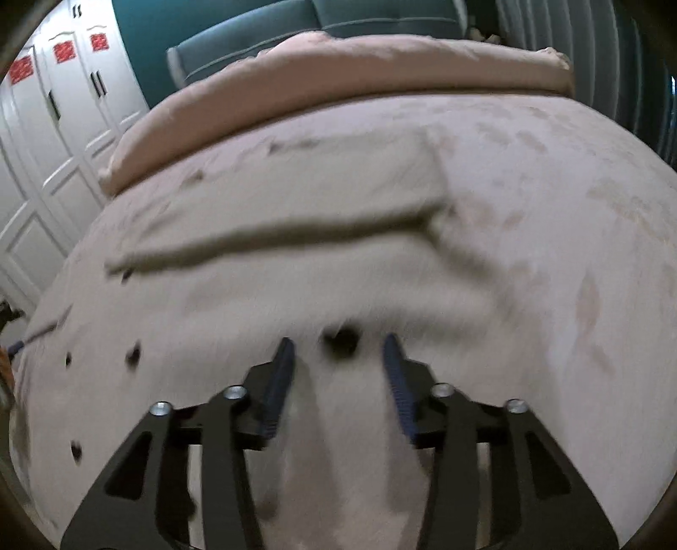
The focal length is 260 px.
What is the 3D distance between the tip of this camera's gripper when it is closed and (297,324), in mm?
27

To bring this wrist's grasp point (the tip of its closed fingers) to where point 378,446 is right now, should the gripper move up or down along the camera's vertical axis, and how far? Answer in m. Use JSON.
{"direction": "down", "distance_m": 0.035}

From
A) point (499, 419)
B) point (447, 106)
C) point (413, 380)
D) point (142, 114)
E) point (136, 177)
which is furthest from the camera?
point (142, 114)

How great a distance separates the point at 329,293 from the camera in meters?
0.148

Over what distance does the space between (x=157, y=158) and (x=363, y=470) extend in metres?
0.843

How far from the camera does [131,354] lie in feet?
0.502

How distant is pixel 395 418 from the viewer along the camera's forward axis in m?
0.098

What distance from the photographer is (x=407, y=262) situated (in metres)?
0.150

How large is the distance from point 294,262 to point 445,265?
0.096 metres

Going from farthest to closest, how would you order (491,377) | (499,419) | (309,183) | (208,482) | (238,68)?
1. (238,68)
2. (309,183)
3. (491,377)
4. (499,419)
5. (208,482)

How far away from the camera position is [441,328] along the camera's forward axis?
0.125 meters

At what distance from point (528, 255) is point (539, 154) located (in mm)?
212

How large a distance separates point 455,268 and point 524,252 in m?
0.063

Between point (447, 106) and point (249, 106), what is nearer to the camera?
point (447, 106)

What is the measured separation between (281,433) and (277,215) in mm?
169

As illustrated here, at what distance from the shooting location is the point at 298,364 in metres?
0.123

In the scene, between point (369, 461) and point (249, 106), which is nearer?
point (369, 461)

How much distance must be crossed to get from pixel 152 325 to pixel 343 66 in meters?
0.650

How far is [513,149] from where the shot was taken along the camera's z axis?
24.8 cm

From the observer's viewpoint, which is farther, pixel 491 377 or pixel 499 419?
pixel 491 377

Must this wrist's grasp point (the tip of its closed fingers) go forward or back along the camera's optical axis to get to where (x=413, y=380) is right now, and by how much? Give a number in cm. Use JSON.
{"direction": "back", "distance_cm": 4.5}

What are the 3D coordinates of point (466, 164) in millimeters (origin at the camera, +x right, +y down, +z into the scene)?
(137, -119, 236)

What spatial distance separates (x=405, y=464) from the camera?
8.5 cm

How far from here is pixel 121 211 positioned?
1.477 feet

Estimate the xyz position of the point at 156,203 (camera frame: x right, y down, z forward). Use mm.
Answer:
(-322, -128, 367)

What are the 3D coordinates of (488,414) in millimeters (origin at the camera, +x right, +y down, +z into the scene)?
(49, 45, 65)

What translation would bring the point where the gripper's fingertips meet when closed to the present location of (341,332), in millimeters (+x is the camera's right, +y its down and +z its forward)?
(1, -8, 0)
